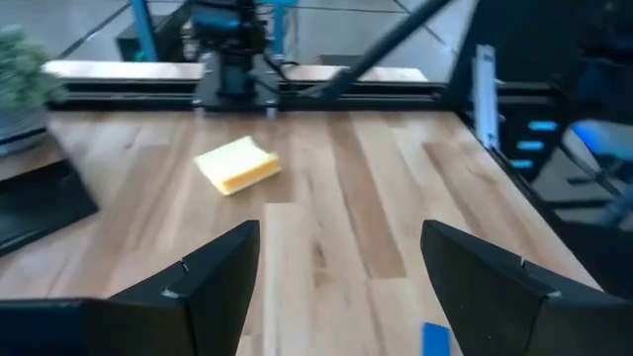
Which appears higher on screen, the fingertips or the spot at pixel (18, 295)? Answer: the fingertips
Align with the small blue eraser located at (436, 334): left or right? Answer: right
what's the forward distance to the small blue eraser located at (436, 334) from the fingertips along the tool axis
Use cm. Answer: 10.2 cm
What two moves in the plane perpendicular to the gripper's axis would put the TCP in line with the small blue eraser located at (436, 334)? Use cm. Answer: 8.4 cm to the right; 14.8 cm down
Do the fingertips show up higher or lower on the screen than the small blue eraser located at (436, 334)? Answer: higher
